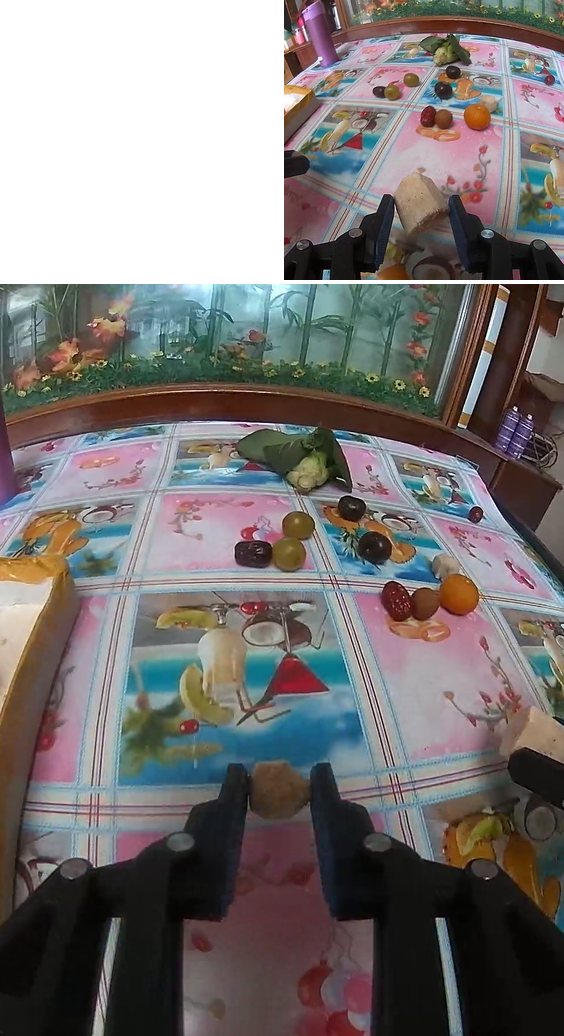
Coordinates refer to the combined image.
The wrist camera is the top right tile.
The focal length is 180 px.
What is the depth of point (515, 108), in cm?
22.8
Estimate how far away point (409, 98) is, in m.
0.264
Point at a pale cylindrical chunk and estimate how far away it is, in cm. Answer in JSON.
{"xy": [420, 203], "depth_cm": 10.5}
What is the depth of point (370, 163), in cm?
19.4
